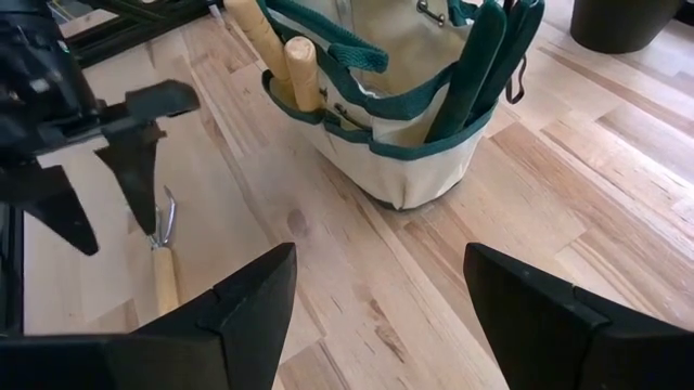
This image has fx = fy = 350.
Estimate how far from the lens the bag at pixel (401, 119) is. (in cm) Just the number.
20.8
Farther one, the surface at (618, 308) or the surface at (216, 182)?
surface at (216, 182)
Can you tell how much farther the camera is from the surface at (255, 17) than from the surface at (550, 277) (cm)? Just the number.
10.7
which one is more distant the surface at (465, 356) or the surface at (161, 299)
surface at (161, 299)
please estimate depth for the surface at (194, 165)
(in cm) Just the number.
38.9
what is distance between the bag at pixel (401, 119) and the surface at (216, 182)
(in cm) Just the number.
24.0
